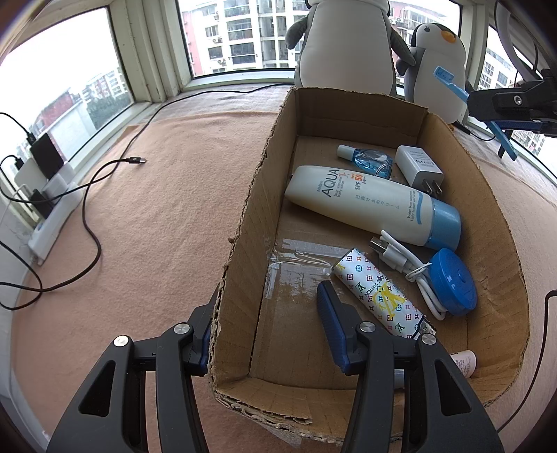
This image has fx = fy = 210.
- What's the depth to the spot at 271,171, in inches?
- 5.1 in
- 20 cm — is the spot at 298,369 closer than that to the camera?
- yes
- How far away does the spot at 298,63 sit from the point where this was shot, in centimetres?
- 27.4 cm
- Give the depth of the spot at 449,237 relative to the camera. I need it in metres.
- 0.118 m
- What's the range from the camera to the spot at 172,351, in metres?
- 0.062 m
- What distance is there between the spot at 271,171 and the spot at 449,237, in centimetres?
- 13.7 cm
